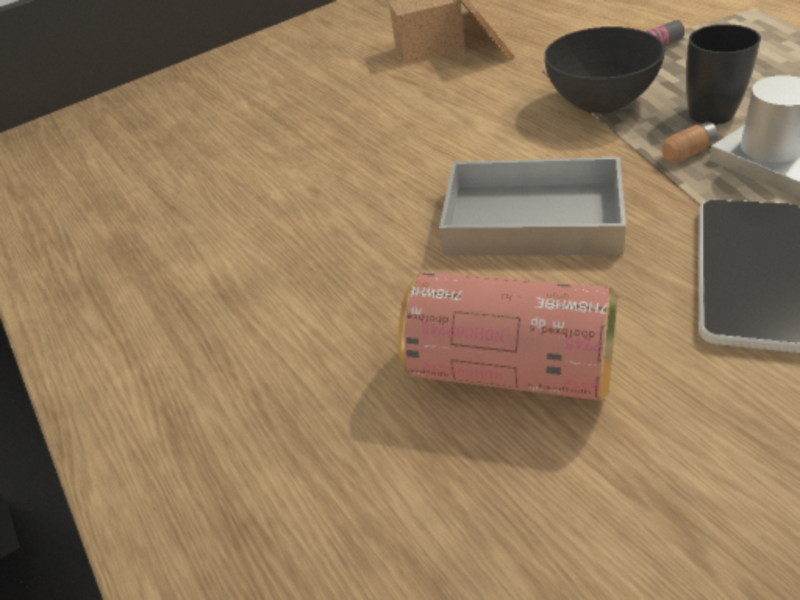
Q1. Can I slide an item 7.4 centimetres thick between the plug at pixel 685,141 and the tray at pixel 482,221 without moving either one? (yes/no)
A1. no

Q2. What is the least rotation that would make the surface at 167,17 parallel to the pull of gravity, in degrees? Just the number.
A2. 0

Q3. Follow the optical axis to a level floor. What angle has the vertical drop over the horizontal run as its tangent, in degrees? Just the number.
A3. 43

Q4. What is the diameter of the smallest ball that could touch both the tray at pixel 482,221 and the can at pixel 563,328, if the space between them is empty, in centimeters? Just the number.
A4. 7.4

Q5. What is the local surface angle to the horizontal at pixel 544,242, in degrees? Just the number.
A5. 90

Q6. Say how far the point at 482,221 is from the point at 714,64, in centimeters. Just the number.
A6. 22.9

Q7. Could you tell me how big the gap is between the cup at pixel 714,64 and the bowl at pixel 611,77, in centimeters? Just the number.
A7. 1.9

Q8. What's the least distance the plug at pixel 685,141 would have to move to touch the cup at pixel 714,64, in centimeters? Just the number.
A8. 2.2

